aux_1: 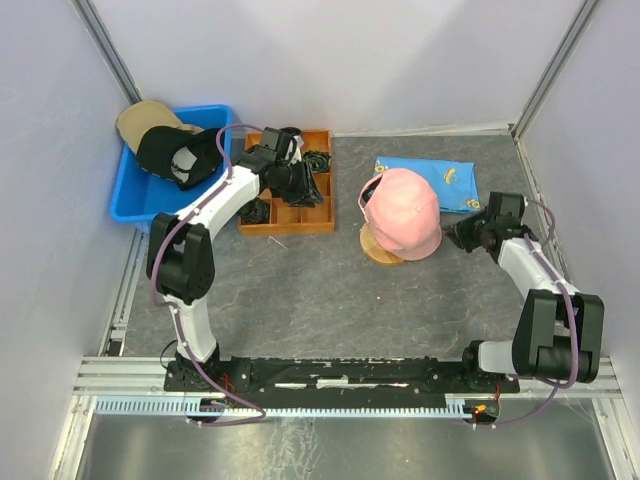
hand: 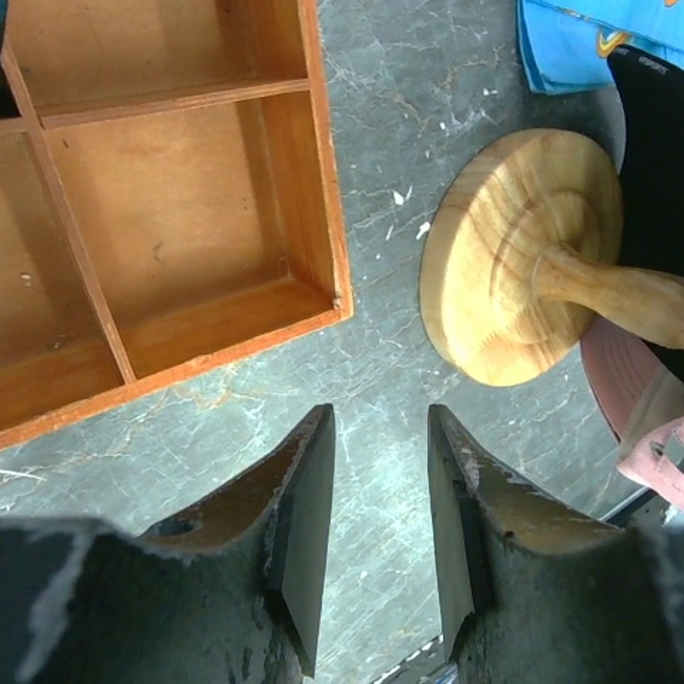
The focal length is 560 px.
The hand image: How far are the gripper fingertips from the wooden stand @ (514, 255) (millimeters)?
The wooden stand @ (514, 255) is located 181mm from the end effector's fingertips.
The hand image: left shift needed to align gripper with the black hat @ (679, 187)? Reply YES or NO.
NO
